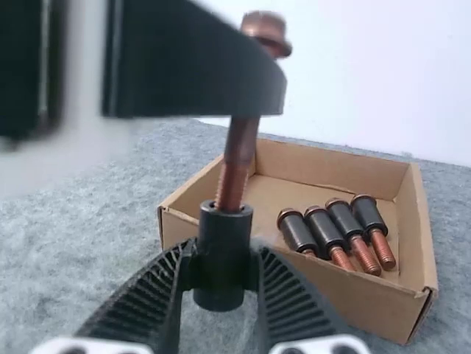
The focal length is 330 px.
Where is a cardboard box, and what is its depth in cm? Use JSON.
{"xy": [295, 176], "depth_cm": 41.2}
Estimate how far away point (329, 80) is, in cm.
51.8
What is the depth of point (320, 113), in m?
0.548
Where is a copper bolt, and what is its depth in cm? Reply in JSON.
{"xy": [380, 243], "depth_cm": 29.0}
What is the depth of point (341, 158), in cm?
38.1
